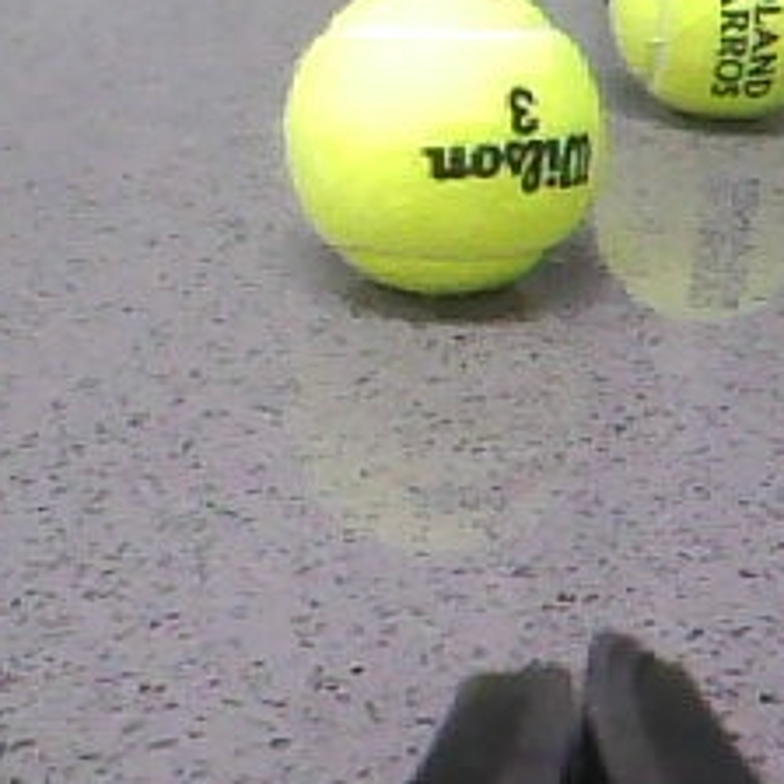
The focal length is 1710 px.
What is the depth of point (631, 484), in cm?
30.9
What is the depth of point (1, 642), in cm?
25.5
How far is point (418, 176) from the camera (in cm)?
34.4
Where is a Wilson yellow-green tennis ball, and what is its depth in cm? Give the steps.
Position in the image: (442, 110)
Opposite edges: (331, 247), (554, 24)
Apparent size = √((554 − 331)² + (247 − 24)²) = 315 px
Physical size ≈ 6.6 cm
Depth = focal length × physical size / apparent size = 1710 × 6.6 / 315 = 35.8 cm
